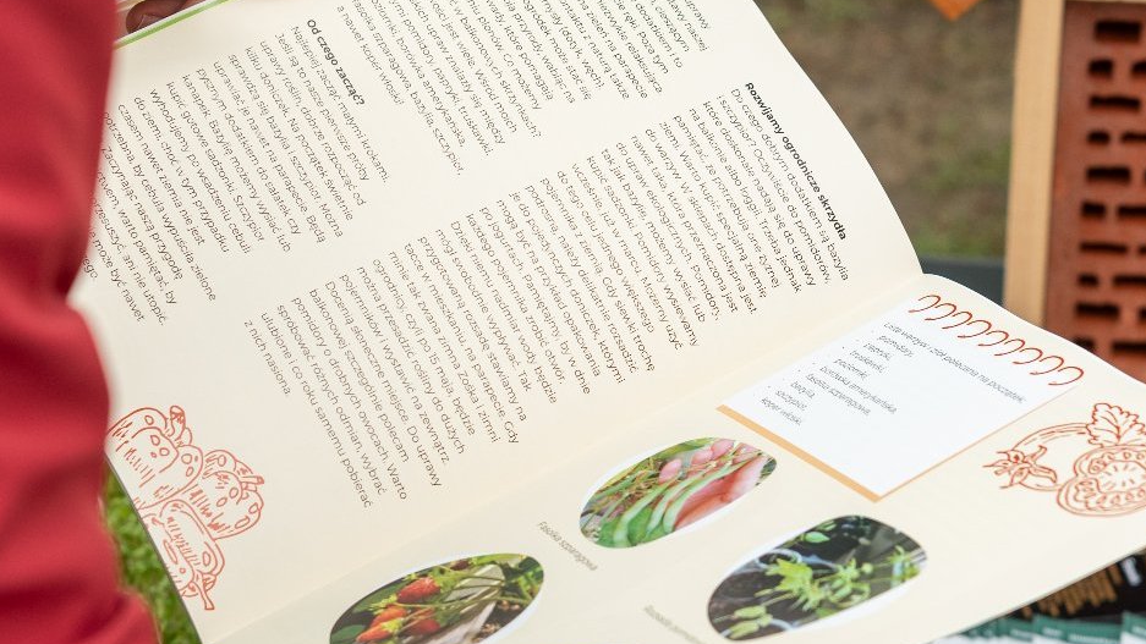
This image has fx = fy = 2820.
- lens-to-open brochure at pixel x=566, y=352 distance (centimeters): 111.3
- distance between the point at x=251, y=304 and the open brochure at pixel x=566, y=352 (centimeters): 12.5
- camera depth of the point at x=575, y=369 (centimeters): 111.1
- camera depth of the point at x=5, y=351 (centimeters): 78.3
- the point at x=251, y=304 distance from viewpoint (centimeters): 109.5
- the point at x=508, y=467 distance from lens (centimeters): 109.5
